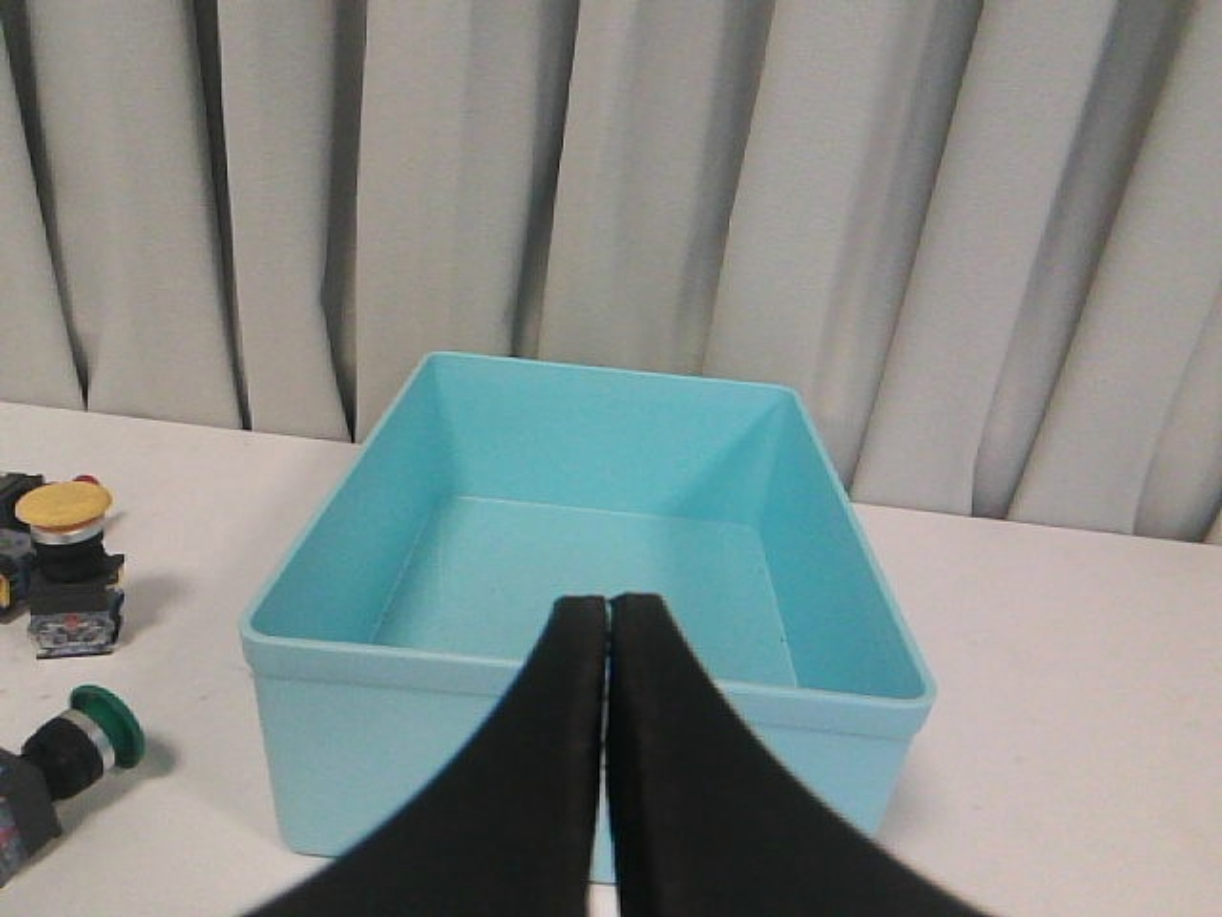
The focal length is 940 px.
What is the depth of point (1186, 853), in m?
0.417
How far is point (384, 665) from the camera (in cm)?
32.2
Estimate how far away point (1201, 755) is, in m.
0.476
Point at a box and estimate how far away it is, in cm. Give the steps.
Pixel: (382, 747)
Edges: (250, 611), (885, 582)
Size in pixels = √((885 − 250)² + (611 − 582)²) = 636 px
Physical size ≈ 24.6 cm
Depth = focal length × physical size / size in pixels = 940 × 24.6 / 636 = 36.4 cm
